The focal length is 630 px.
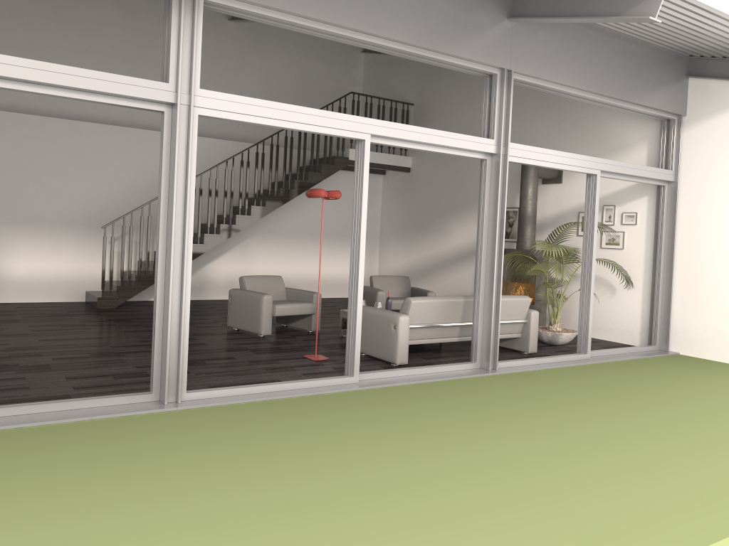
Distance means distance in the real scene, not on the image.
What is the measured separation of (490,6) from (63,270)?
7.97 metres

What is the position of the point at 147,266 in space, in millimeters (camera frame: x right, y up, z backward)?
(-3492, -296, -10163)

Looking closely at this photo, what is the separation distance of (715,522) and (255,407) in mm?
3014

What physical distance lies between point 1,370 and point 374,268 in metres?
8.97

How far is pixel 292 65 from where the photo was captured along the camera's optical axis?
1361 centimetres

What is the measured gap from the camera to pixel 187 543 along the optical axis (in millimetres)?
2633

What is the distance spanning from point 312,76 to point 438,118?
328 cm

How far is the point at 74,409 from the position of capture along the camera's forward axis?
14.3 feet

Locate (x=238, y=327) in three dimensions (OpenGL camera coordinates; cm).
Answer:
(-163, -103, -820)

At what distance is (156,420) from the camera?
429cm

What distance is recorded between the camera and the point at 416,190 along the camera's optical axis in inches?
503

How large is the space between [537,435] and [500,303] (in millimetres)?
2203

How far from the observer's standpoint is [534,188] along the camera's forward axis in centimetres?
949

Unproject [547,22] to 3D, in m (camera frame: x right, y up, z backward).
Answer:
(1.76, 2.18, -6.06)

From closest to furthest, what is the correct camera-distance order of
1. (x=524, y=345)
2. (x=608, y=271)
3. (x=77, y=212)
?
(x=524, y=345) → (x=608, y=271) → (x=77, y=212)

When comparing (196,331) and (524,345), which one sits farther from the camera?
(196,331)

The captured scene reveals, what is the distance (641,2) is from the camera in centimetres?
515

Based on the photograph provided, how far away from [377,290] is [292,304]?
5.43ft

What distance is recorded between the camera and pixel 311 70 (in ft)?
45.5

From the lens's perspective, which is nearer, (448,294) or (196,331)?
(196,331)

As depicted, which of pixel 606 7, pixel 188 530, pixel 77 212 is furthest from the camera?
pixel 77 212

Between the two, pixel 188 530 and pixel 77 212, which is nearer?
pixel 188 530

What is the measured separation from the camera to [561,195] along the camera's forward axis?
9.76 meters
